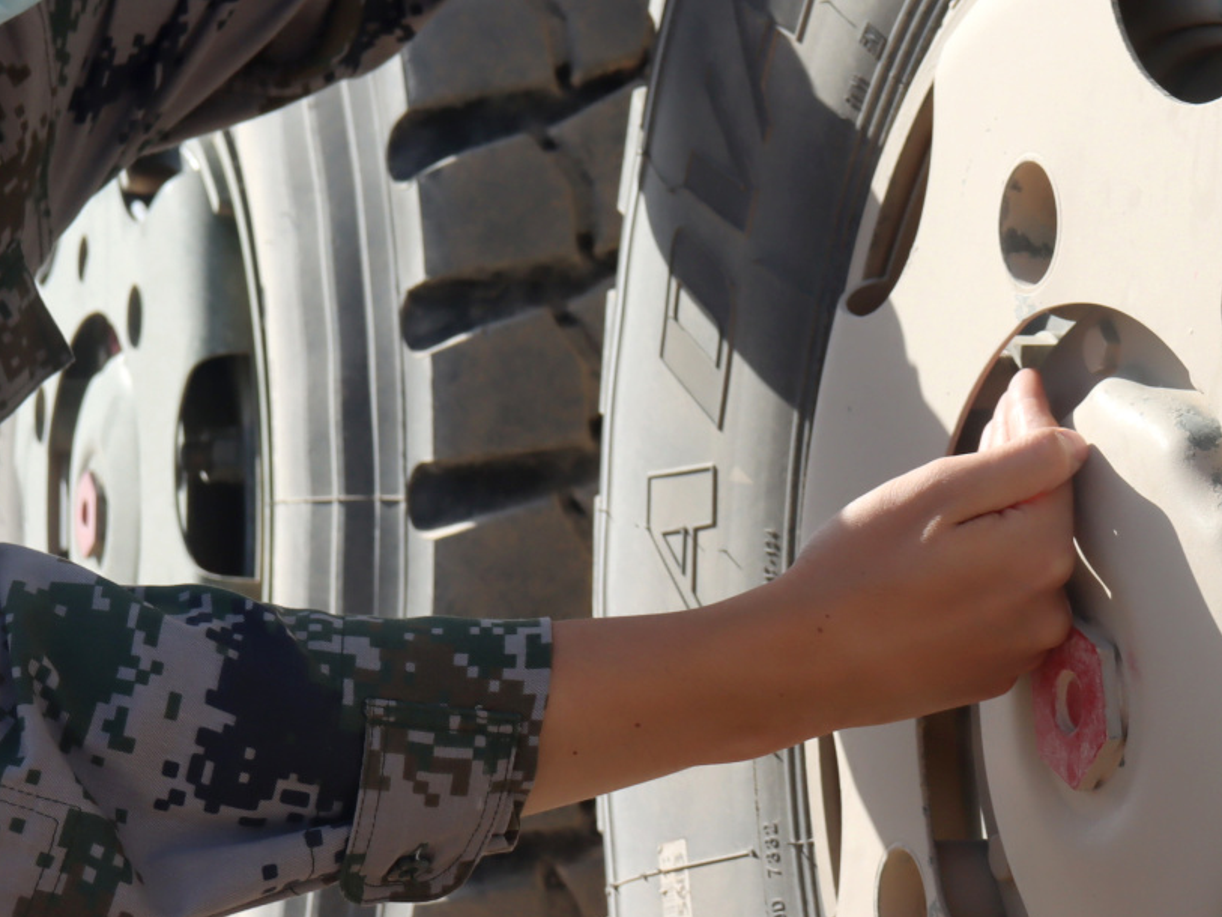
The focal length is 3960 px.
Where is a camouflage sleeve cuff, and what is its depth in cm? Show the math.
Position in the image: (448, 758)
Endpoints: (382, 899), (514, 620)
Size in pixels = sqrt((514 - 382)^2 + (899 - 620)^2) = 309 px
Real size ≈ 10.1 cm
Depth = focal length * real size / size in pixels = 3960 * 10.1 / 309 = 129.4 cm
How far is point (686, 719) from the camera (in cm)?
128.6
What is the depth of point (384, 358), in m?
1.78
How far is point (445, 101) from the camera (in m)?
1.77
